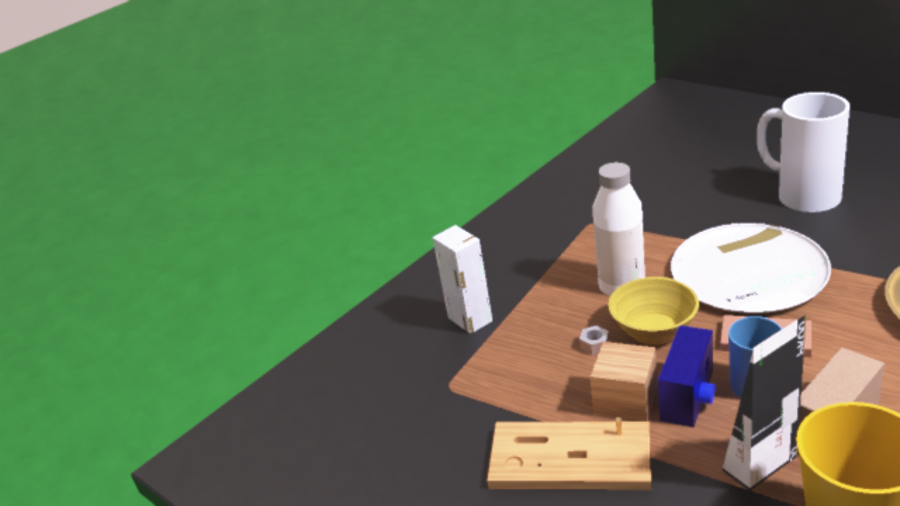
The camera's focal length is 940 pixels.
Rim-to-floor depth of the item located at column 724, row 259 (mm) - 9 millimeters
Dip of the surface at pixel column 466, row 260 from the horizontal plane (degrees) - 90°
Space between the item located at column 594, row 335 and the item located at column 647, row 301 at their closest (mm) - 12 millimeters
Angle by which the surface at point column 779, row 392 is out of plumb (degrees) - 0°
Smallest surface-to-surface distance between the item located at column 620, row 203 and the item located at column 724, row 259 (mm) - 28 millimeters
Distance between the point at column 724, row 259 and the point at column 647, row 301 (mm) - 117 millimeters
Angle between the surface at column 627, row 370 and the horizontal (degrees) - 0°
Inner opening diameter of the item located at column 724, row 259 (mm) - 155 millimeters
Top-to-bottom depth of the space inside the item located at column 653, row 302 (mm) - 31 millimeters
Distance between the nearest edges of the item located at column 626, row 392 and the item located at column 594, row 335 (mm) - 38 millimeters
